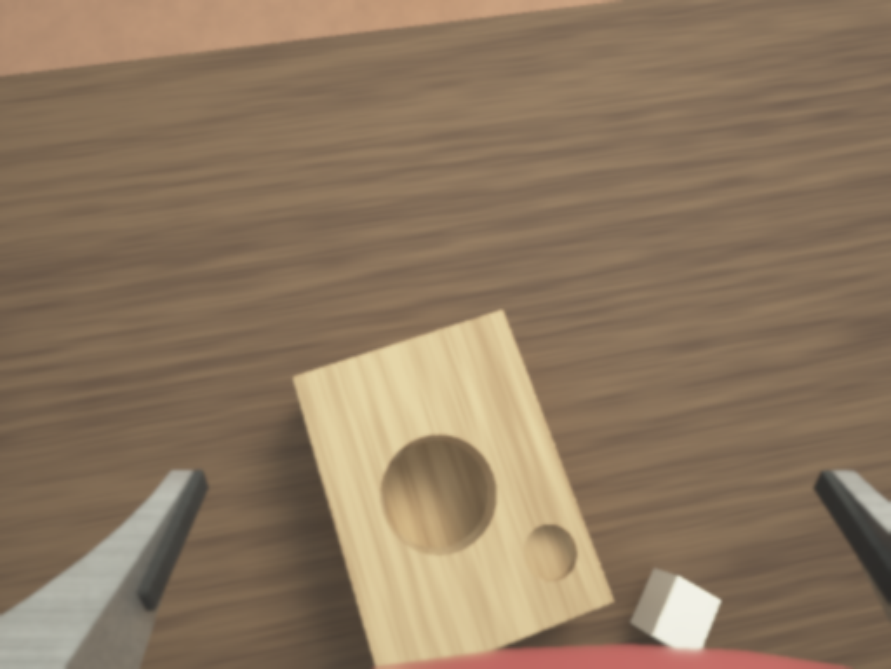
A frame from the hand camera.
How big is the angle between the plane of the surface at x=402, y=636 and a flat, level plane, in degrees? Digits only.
0
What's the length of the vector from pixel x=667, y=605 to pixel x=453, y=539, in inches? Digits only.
4.3
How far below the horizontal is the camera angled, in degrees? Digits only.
75
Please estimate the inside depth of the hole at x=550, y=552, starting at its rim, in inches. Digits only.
0.3
